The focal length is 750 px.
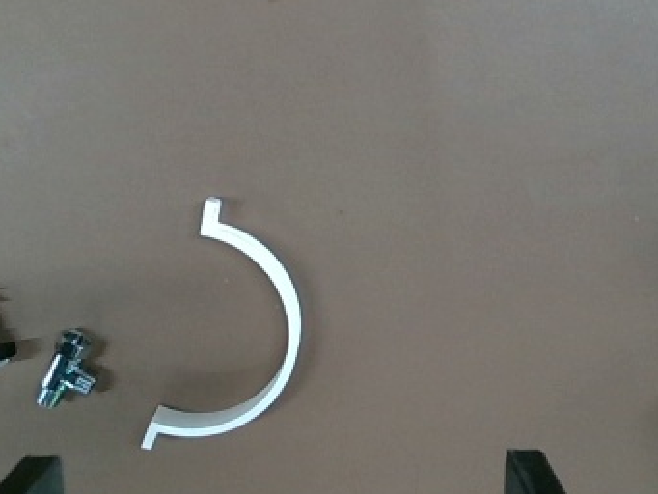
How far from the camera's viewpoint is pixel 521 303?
565 millimetres

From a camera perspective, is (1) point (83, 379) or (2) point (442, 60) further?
(1) point (83, 379)

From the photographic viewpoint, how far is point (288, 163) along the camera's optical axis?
1.806ft

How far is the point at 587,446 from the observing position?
58.4 cm

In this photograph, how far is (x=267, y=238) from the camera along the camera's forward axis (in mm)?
562

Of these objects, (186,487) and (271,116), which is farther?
(186,487)

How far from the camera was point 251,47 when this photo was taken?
21.06 inches

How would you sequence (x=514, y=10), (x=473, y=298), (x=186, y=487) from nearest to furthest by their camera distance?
1. (x=514, y=10)
2. (x=473, y=298)
3. (x=186, y=487)

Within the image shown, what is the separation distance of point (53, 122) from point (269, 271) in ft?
0.640

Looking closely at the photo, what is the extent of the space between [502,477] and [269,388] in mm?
194

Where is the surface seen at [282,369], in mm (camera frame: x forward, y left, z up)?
(566, 34, -90)

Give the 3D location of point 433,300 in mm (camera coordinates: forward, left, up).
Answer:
(567, -78, -39)

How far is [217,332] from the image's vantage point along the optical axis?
57.8 cm

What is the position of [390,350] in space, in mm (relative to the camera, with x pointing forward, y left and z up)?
(575, -47, -77)

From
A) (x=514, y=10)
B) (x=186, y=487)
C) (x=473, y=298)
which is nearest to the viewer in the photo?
(x=514, y=10)

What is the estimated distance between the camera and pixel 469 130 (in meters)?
0.541

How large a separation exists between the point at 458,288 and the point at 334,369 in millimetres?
112

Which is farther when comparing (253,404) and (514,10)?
(253,404)

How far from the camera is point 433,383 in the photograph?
1.900ft

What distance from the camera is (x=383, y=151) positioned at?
0.546 m

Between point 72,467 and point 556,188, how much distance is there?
432mm

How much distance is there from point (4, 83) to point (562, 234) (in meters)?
0.428

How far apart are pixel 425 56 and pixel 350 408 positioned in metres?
0.271
